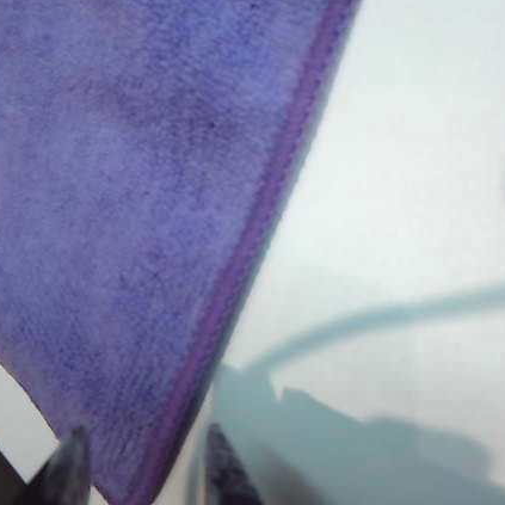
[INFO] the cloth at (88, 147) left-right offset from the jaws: 0.9 in to the left.
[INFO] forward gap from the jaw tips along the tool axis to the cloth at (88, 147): 2.9 in.
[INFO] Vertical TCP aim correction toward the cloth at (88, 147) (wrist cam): Up.
